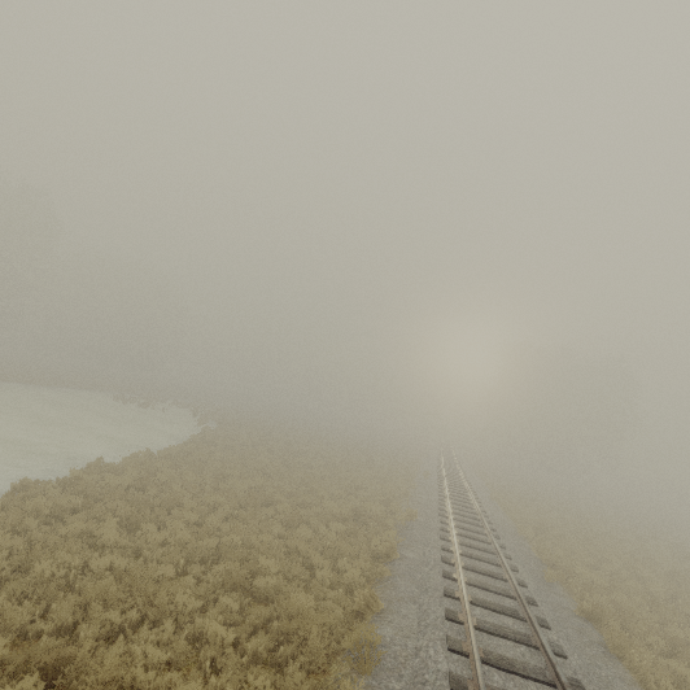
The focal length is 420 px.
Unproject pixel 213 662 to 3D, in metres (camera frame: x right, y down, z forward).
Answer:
(-2.19, 5.33, 6.98)

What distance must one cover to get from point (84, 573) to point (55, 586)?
58.9 inches

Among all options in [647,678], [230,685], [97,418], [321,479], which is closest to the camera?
[230,685]

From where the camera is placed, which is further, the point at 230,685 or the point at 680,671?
the point at 680,671

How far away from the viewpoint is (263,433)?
35.0 meters

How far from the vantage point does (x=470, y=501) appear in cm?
2362

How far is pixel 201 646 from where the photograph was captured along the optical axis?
295 inches

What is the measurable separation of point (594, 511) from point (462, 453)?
30.6 metres

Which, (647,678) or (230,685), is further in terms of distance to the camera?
(647,678)

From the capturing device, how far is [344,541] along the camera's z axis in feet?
40.5

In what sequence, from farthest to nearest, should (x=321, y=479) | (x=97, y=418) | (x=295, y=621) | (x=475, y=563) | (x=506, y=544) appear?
(x=97, y=418) > (x=321, y=479) > (x=506, y=544) > (x=475, y=563) > (x=295, y=621)

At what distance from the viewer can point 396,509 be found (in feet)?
61.2

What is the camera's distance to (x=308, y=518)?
15.3m

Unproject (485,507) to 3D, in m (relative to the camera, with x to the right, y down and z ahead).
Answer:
(7.85, 9.10, 22.72)

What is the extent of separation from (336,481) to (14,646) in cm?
1694

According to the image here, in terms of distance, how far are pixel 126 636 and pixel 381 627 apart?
4.74 meters

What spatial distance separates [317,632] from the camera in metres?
7.47

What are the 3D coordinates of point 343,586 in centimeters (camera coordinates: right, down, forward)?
(-3, 606, 1030)

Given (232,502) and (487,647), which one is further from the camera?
(232,502)
